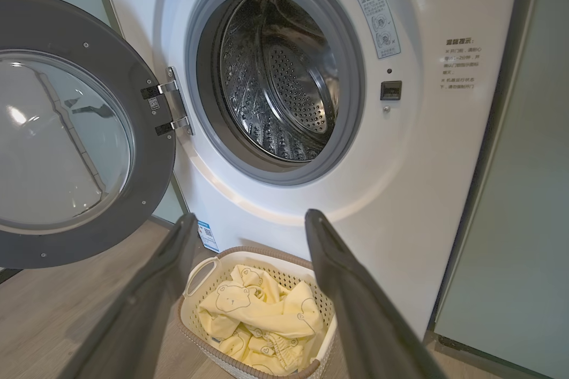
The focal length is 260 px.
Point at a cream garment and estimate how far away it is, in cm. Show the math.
Location: (261, 319)
Edges: (210, 293), (315, 341)
Size in the image = √((315 − 210)² + (341 − 293)²) = 115 px
Actual size ≈ 23.4 cm
Distance = focal length × actual size / size in the image = 260 × 23.4 / 115 = 52.9 cm
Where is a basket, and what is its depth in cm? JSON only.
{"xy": [287, 268], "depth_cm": 59.5}
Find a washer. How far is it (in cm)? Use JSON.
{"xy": [307, 98], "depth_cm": 76.3}
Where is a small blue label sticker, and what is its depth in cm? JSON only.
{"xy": [209, 237], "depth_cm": 81.1}
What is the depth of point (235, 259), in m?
0.642
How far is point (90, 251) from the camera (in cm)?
56.0
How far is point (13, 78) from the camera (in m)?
0.410
